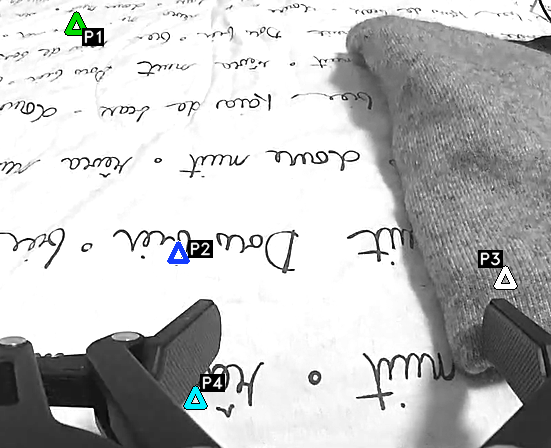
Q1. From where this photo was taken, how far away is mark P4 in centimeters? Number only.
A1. 16

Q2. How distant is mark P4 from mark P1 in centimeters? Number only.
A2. 46

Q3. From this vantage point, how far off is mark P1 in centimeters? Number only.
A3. 49

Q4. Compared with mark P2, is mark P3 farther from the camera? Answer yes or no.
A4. No.

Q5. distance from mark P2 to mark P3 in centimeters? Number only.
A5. 13

